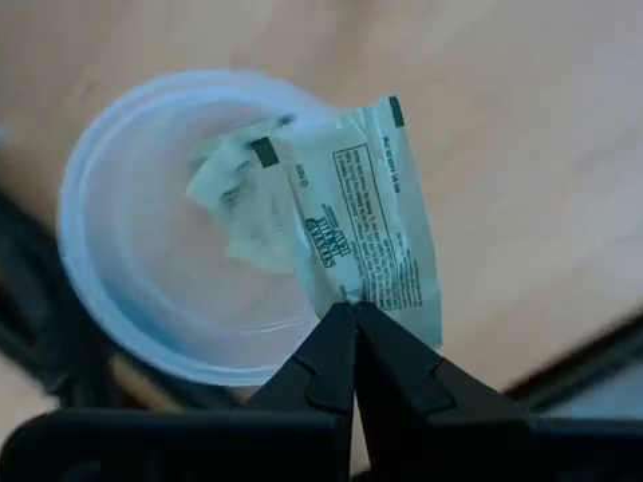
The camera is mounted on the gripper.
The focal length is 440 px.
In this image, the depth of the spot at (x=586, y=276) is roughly 9.4 inches.
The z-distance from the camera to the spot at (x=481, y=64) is 7.8 inches.
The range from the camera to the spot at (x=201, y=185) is 7.8 inches.
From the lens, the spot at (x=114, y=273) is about 6.1 inches away.
